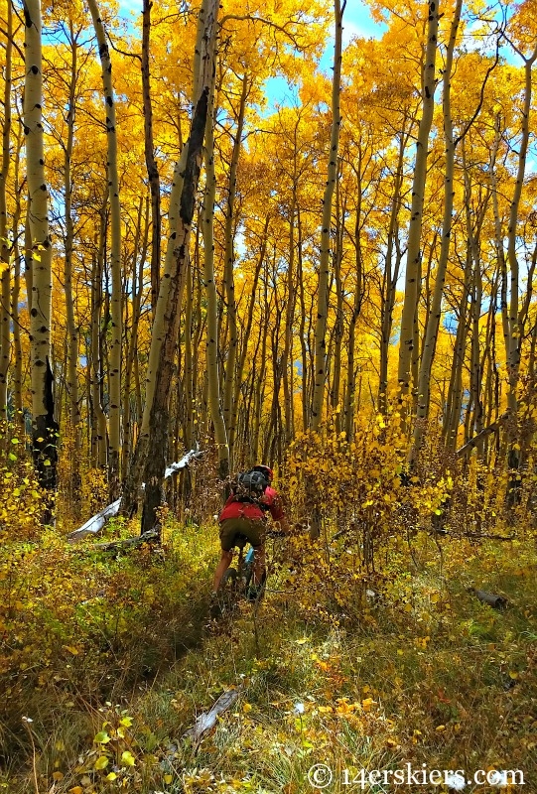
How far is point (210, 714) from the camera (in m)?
2.320
